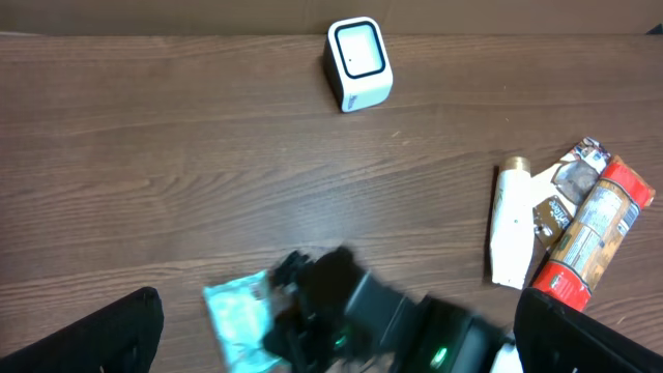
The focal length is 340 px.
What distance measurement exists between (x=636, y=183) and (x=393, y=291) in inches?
22.11

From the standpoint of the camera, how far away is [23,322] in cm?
41.1

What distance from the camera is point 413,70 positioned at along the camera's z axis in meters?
0.633

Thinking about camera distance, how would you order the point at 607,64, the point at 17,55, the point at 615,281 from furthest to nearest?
1. the point at 607,64
2. the point at 615,281
3. the point at 17,55

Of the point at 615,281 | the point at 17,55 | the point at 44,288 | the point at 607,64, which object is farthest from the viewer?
the point at 607,64

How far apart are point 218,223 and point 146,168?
13.5 cm

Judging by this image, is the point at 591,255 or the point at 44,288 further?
the point at 591,255

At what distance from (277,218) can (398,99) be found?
30.4 centimetres

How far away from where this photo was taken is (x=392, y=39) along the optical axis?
647 millimetres

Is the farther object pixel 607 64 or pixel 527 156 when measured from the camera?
pixel 607 64

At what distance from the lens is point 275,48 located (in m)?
0.595

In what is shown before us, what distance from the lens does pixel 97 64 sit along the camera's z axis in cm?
52.9

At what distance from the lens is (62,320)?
0.419 metres

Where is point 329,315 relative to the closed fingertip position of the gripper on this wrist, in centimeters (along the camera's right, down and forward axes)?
(-0.2, 6.9, 17.4)

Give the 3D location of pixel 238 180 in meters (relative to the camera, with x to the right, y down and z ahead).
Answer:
(-0.143, -0.010, 0.511)

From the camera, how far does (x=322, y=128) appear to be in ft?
1.846

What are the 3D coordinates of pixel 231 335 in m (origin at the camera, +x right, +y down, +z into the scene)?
(-0.130, 0.188, 0.428)

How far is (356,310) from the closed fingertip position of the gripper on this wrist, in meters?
0.177

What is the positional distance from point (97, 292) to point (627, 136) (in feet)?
3.183

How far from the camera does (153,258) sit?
458 millimetres

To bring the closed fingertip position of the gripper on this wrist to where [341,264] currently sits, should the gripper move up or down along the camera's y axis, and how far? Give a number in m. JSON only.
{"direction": "down", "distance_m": 0.034}

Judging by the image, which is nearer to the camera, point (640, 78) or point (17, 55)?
point (17, 55)

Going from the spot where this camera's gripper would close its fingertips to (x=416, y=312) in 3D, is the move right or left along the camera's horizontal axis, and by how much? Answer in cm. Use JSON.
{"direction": "right", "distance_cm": 7.5}

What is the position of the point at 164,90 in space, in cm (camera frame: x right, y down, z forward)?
(-27.0, -15.5, 53.5)

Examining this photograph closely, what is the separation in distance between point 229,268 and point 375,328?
0.270m

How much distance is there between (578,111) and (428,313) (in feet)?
2.044

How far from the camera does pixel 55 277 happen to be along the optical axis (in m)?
0.431
